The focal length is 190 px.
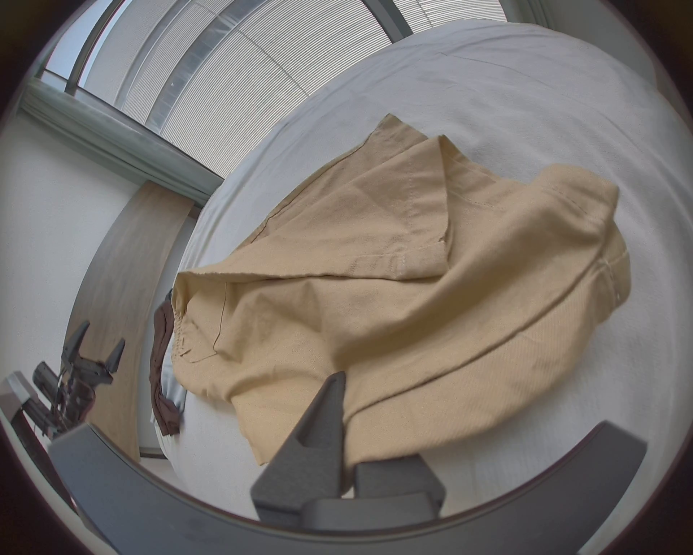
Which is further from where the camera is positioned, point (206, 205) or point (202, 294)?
point (206, 205)

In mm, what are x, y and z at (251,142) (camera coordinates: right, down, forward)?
(-580, -829, 920)

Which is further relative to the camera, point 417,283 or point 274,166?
point 274,166

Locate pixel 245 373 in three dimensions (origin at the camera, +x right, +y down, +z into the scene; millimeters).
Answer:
(-92, 89, 149)

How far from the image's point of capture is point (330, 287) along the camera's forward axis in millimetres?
121

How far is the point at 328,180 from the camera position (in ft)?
0.71

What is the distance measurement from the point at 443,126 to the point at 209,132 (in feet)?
4.38

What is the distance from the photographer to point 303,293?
0.14 meters

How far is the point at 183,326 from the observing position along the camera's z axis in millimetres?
292

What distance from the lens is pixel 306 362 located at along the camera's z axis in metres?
0.13

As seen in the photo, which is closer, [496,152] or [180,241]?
[496,152]

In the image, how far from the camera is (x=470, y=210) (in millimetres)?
106

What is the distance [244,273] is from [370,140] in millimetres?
214

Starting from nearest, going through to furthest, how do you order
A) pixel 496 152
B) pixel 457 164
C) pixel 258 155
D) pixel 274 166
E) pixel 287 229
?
pixel 496 152
pixel 457 164
pixel 287 229
pixel 274 166
pixel 258 155

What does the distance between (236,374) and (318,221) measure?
0.17 meters

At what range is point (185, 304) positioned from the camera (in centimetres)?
29.8

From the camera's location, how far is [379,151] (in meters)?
0.18

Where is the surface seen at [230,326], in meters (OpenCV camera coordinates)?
(-0.131, 0.056, 0.189)

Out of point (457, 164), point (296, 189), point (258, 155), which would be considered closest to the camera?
point (457, 164)

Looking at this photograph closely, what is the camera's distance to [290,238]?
17.9 cm

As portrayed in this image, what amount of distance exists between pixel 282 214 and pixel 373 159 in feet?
0.47

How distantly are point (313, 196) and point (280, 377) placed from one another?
0.665 feet

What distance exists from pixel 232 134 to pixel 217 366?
1.27 m
